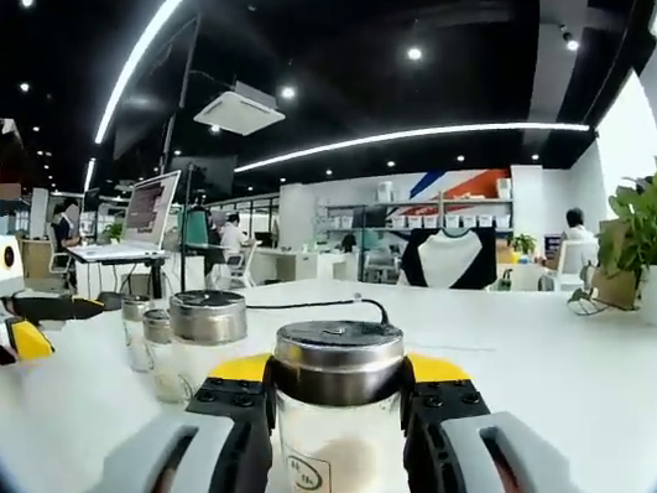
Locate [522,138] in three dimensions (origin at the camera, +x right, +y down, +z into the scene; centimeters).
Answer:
(348.6, -194.0, 343.3)

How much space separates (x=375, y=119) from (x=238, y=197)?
12.284ft

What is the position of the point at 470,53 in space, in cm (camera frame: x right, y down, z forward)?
(149.6, -204.8, 189.7)

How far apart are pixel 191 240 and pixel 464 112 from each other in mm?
3873

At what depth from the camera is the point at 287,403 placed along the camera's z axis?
9.2 cm

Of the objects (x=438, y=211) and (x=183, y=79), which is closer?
(x=183, y=79)

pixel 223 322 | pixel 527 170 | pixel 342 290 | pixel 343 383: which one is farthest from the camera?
pixel 527 170

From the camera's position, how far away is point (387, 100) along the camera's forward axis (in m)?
3.21

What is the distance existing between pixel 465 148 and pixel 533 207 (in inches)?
70.43

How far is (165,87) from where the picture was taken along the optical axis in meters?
0.54

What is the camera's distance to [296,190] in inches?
237.81

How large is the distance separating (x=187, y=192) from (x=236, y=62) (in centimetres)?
187.4

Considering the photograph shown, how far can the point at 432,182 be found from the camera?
498.0 cm

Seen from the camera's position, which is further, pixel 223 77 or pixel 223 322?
pixel 223 77

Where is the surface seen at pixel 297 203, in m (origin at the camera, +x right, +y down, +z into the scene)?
(-0.725, -0.993, 6.007)

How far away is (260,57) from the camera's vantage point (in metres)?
2.33

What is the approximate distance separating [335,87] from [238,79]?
1285 mm

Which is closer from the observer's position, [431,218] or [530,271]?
[530,271]

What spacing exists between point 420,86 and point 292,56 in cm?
163.1

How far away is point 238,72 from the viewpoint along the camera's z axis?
255.9 centimetres

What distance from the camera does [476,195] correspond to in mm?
4375

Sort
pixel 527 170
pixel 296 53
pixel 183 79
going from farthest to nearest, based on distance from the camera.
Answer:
pixel 527 170, pixel 296 53, pixel 183 79

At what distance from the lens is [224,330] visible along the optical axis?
14.4 centimetres
